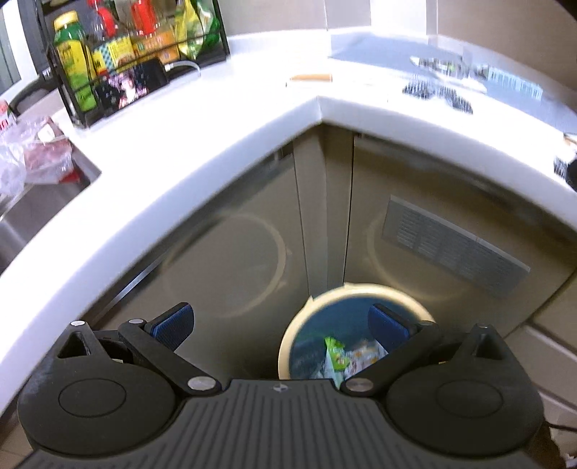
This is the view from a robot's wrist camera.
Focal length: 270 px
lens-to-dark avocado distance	Not in view.
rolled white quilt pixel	Rolled white quilt not found.
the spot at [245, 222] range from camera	309 millimetres.
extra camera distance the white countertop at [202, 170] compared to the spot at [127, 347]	139 millimetres.
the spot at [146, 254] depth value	217 millimetres.
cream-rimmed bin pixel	[361, 289]
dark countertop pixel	Not visible.
